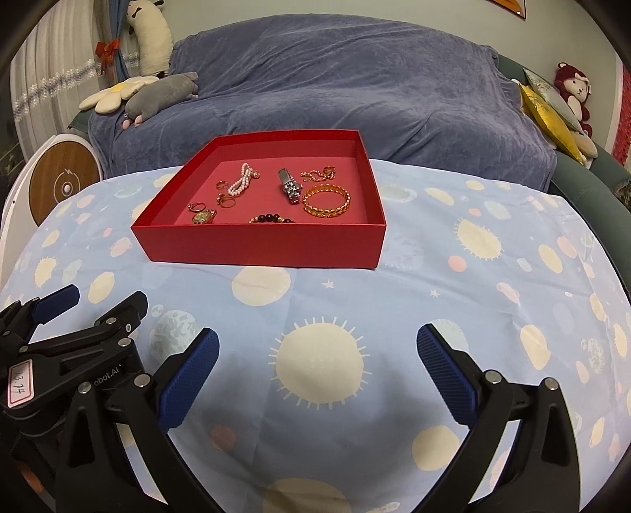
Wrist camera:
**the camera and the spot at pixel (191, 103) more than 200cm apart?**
No.

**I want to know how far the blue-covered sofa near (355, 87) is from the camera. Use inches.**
34.5in.

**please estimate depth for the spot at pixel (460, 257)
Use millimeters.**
210mm.

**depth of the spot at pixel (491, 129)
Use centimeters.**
66.4cm.

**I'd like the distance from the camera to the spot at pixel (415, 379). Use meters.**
0.143m.

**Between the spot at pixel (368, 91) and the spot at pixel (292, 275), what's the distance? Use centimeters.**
98.0cm.

